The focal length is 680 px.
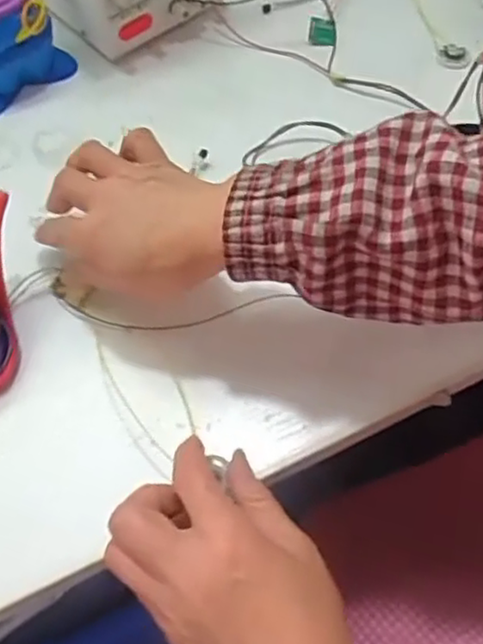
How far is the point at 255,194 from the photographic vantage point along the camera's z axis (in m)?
0.324

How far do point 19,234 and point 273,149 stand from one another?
7.63 inches

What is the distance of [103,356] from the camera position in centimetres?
40.6

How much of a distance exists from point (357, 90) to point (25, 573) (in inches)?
15.84

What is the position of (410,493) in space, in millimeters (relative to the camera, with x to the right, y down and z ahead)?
(152, 153, 644)

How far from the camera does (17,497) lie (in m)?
0.375

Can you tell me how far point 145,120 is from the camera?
0.509 metres

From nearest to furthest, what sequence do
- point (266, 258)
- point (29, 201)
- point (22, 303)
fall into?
point (266, 258) < point (22, 303) < point (29, 201)

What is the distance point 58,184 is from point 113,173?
0.121ft

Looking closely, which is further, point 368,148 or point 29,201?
point 29,201

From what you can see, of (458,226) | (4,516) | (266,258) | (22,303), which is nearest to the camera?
(458,226)

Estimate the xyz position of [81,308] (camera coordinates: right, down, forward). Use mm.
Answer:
(-101, -9, 422)

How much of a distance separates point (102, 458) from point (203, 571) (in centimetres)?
10.4

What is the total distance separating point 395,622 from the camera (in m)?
0.513

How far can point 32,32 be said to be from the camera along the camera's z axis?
48.0 cm

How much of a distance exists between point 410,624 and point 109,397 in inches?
11.14

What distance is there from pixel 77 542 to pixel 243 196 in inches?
7.85

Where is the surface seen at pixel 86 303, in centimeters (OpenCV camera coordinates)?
(-9.8, -1.2, 42.1)

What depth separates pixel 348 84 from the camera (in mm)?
519

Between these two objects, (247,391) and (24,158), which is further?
(24,158)

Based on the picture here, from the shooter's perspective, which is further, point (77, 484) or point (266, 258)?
point (77, 484)

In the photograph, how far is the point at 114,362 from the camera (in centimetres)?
40.5

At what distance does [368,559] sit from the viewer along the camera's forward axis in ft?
2.031
